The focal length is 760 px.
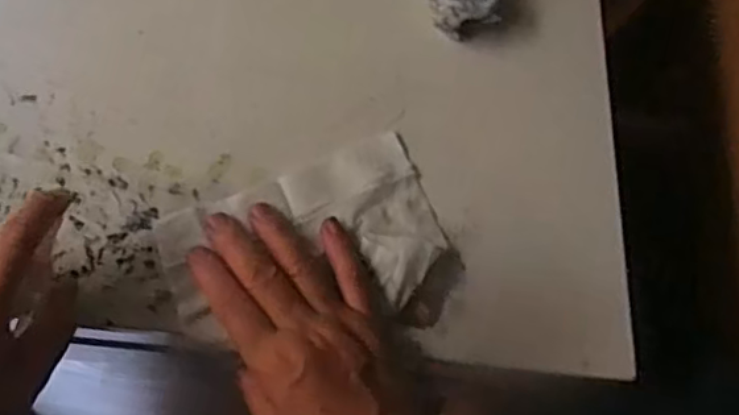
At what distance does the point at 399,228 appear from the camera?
1.494ft

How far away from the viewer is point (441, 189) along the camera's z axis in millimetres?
469

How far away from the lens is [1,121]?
1.436 feet

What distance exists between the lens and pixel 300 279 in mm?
418

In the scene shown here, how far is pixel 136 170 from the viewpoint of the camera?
1.452ft

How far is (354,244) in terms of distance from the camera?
0.444 metres

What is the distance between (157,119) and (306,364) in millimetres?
177

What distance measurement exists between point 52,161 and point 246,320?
0.155 meters

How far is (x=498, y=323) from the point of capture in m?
0.455

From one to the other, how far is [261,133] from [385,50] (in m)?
0.103

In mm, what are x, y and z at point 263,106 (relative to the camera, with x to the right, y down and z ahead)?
(-69, -64, 473)

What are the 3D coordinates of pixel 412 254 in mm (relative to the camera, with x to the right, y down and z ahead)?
(21, 25, 442)

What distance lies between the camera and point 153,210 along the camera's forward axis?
1.436 feet

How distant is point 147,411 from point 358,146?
527 mm

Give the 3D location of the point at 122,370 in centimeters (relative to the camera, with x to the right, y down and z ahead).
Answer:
(-28.3, 18.4, 85.8)

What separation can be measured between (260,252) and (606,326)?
0.199 metres

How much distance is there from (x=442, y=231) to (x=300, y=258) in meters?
0.089

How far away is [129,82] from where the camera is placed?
45.7cm
